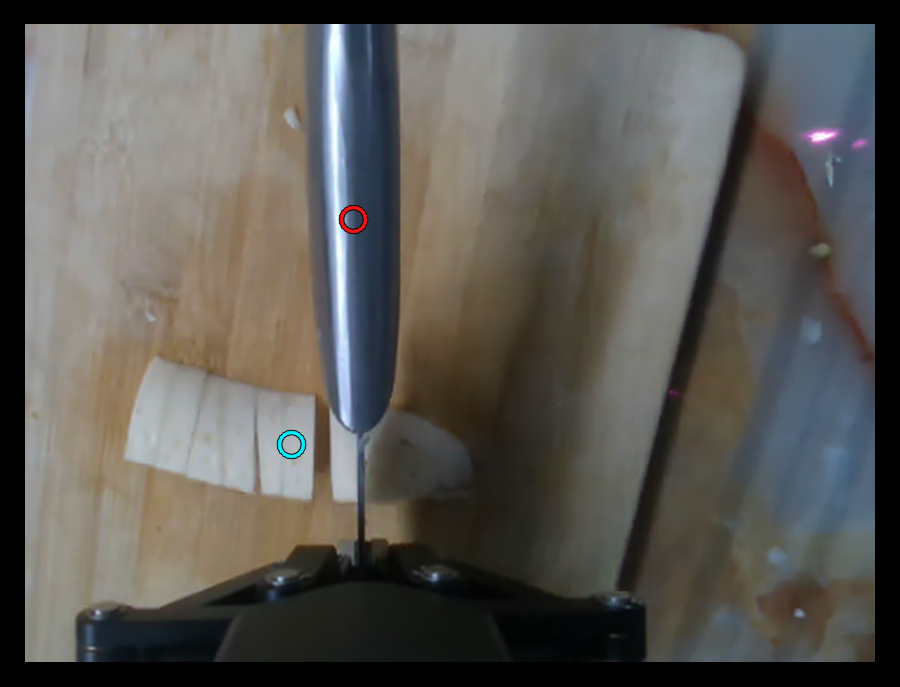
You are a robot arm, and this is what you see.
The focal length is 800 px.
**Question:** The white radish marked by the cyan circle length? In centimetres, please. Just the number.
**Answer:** 3.6

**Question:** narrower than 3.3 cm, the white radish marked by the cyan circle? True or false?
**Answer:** true

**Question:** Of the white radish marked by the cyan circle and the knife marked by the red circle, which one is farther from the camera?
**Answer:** white radish

